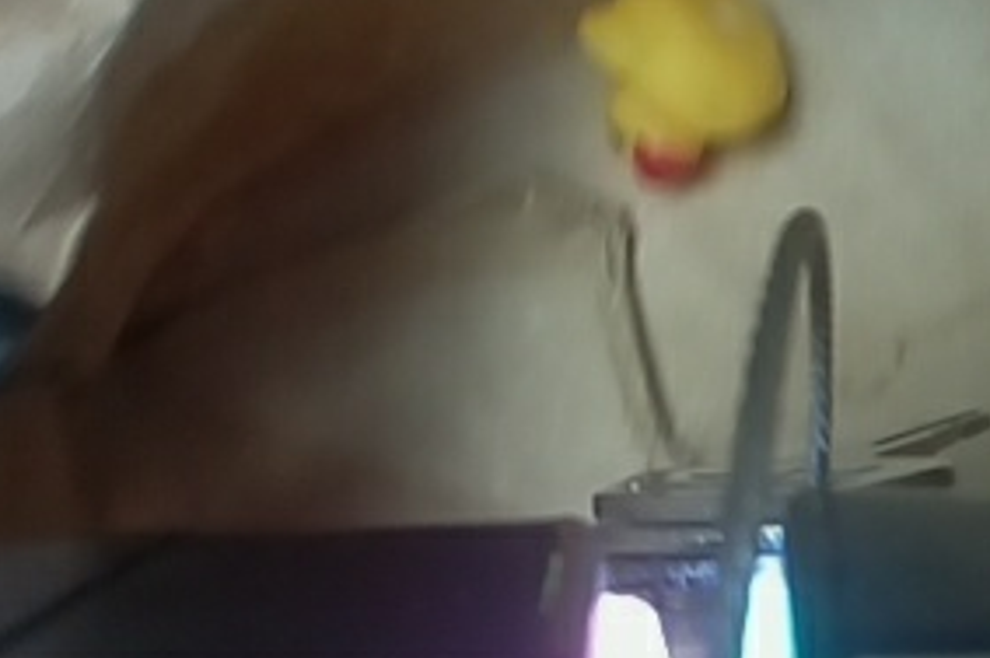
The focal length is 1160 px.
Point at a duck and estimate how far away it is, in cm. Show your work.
Location: (690, 54)
Endpoints: (608, 114), (763, 6)
Size in the image = √((763 - 608)² + (114 - 6)²) = 189 px
Physical size ≈ 3.1 cm
Distance = focal length · physical size / size in the image = 1160 · 3.1 / 189 = 19.0 cm
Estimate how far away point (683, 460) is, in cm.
19.4
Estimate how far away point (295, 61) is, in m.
0.187
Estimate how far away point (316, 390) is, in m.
0.203
